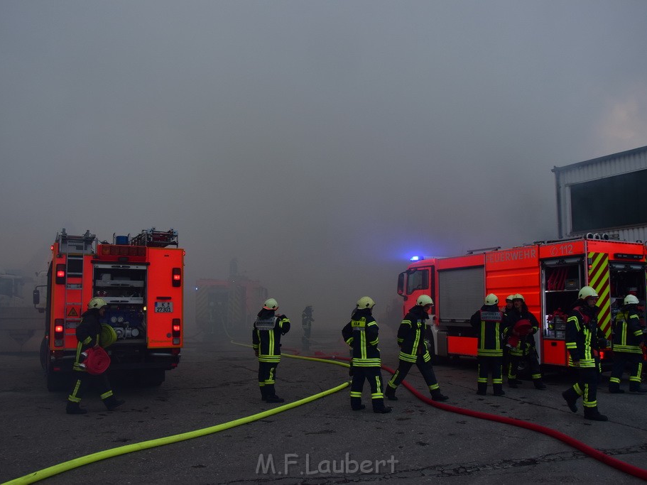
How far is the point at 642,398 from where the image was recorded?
851cm

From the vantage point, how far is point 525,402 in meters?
8.26

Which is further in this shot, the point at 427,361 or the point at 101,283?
the point at 101,283

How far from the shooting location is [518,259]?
1122cm

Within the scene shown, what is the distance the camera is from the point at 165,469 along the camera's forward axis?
4903mm

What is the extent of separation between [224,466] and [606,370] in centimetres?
774

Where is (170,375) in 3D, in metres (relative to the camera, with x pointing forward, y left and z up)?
(11.85, 3.31, -2.88)

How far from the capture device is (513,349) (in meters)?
9.86

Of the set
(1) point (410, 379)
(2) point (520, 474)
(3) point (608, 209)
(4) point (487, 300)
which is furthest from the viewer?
(3) point (608, 209)

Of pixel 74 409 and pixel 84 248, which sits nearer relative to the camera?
pixel 74 409

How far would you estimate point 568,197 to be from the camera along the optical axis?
17.5 metres

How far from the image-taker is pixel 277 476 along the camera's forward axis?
4.71 meters

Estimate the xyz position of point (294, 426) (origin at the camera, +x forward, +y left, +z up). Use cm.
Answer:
(667, 35, -224)

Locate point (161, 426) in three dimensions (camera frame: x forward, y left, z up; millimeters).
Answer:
(6750, 1991, -2264)

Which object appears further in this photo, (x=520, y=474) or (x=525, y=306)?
(x=525, y=306)

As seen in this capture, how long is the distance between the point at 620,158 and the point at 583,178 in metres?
1.27

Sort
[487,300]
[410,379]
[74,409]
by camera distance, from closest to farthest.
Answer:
1. [74,409]
2. [487,300]
3. [410,379]

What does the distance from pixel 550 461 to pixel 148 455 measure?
3842 millimetres

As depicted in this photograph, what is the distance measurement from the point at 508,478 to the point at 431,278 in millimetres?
9284

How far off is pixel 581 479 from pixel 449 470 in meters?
1.08

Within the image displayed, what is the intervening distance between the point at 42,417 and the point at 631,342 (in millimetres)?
8985

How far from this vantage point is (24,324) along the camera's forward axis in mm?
18685

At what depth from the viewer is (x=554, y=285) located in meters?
11.0
